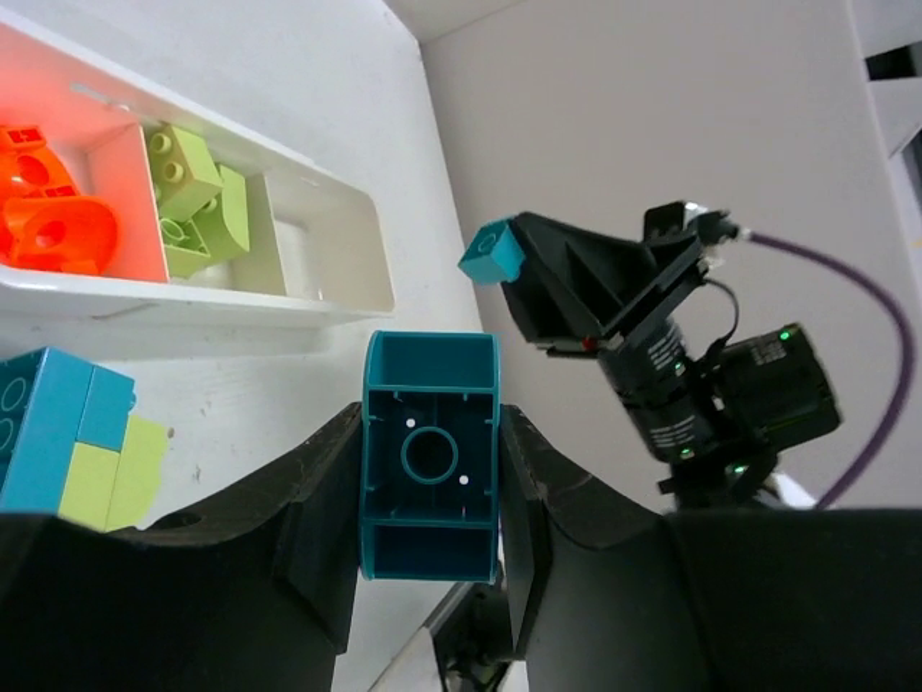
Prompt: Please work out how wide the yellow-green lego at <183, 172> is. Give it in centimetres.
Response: 3 centimeters.

